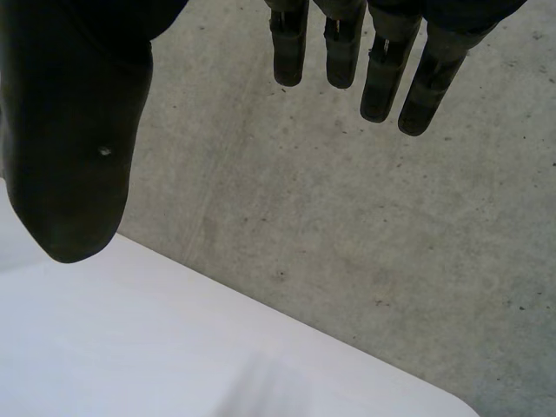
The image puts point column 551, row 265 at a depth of 60.3 cm.
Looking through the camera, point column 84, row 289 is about 54.8 cm away.
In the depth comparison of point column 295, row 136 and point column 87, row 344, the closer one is point column 87, row 344.
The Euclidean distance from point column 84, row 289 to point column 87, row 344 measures 13.1 cm.
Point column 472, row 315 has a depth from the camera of 64.0 cm.
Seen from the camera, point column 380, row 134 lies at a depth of 64.8 cm.
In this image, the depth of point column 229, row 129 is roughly 71.3 cm.
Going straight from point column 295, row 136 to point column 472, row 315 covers 48.0 cm.
